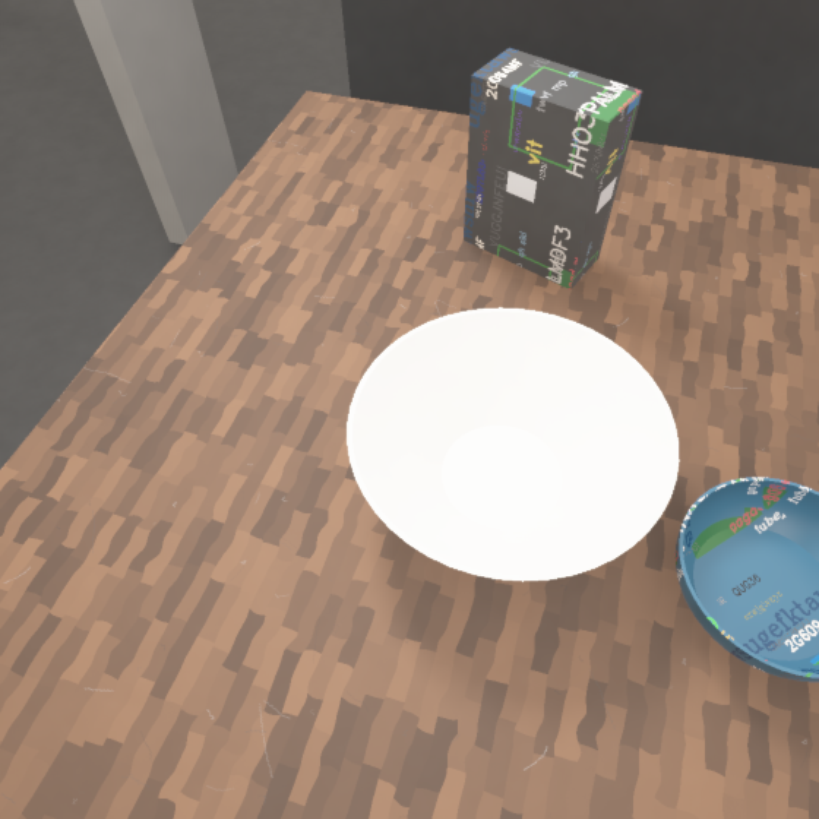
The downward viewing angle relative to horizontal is 54 deg.
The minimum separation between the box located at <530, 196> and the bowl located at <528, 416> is 3 in.
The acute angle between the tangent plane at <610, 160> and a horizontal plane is 90 deg.
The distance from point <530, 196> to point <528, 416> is 6 in.
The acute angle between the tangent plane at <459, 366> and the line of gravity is 43 deg.
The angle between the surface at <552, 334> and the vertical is 41 deg.
